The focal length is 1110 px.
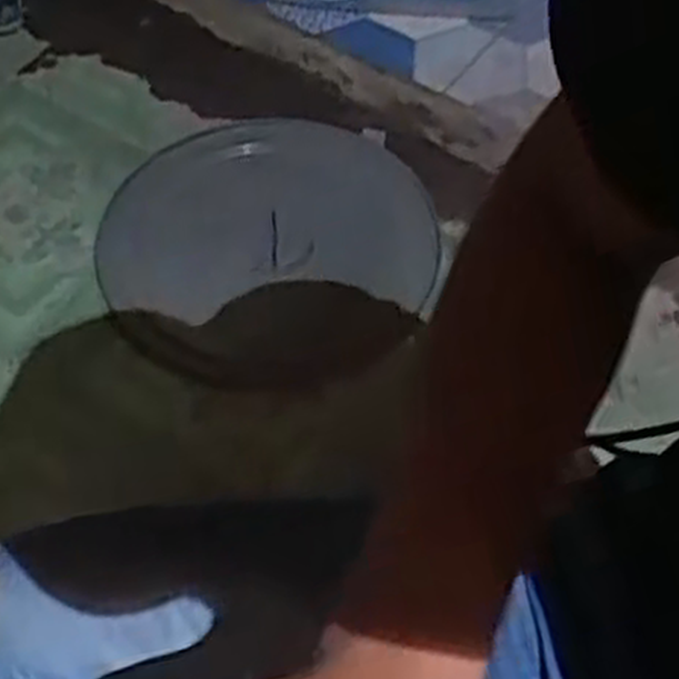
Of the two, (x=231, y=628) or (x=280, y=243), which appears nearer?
(x=231, y=628)

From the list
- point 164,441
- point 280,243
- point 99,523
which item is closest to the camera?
point 99,523

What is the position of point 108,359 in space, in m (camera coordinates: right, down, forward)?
(-0.269, 0.023, 1.278)

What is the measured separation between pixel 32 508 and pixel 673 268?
2.993 feet

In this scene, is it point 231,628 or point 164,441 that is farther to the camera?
point 164,441

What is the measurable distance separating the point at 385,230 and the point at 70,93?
1.668 ft

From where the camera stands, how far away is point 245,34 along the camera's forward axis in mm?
1556

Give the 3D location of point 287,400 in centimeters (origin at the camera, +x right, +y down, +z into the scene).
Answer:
(-6.1, 7.2, 131.1)

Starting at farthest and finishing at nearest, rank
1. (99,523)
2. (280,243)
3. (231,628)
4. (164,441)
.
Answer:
(280,243) > (164,441) > (99,523) > (231,628)

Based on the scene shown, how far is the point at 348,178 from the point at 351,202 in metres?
0.04

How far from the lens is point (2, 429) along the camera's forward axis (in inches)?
48.15

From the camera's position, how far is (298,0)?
147.7 cm

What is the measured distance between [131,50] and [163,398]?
59.2 cm

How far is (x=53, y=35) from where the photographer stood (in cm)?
161.5

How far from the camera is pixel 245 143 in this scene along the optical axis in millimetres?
1514

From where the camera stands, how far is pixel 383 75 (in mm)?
1512

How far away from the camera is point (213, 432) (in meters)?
1.28

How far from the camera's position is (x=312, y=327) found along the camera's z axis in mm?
1368

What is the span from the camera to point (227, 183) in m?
1.48

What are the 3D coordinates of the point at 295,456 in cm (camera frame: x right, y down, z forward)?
(-5.1, 13.6, 128.6)

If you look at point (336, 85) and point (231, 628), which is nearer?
point (231, 628)

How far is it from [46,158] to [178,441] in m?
0.48

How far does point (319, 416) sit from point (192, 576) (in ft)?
2.26
